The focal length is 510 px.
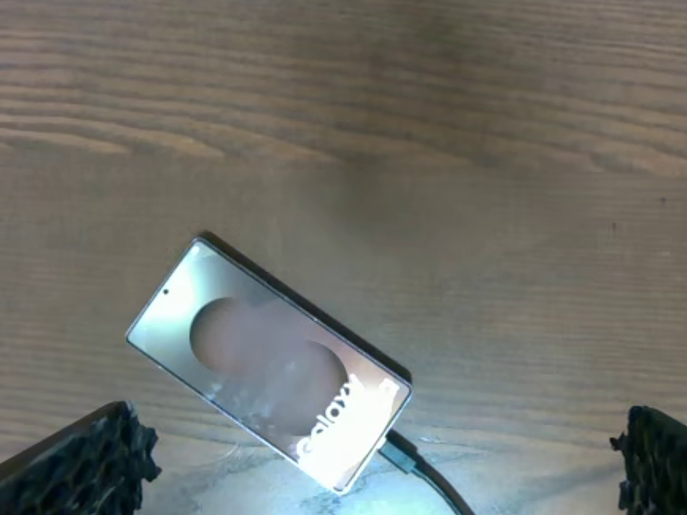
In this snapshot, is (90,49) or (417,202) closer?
(417,202)

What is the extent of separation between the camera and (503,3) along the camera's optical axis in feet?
1.115

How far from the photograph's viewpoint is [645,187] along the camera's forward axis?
32.0 centimetres

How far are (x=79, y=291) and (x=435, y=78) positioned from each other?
0.265 m

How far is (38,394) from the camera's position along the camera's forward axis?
13.08 inches

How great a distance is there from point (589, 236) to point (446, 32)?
167 mm

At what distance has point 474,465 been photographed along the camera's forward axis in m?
0.309

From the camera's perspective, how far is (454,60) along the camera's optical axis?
1.108 ft

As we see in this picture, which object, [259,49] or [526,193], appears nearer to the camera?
[526,193]

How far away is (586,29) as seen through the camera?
0.334 m

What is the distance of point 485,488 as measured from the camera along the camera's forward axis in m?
0.307

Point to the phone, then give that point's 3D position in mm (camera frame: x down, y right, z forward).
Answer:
(269, 364), at (64, -44, 315)

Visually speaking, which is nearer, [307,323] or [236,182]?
[307,323]

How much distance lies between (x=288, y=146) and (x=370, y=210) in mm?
68

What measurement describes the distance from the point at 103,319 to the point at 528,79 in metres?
0.315

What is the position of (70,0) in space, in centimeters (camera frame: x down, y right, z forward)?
(-17.1, -18.1, 35.9)

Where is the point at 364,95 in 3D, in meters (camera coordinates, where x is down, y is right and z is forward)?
(-0.107, 0.014, 0.339)

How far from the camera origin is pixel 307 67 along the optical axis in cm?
34.4
